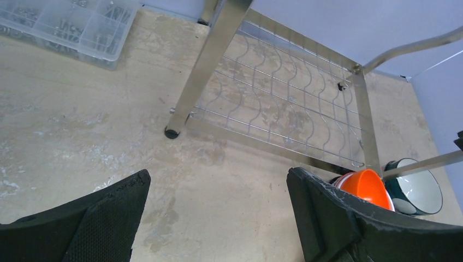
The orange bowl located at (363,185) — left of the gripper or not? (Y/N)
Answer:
N
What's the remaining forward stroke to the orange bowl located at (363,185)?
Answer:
0.109 m.
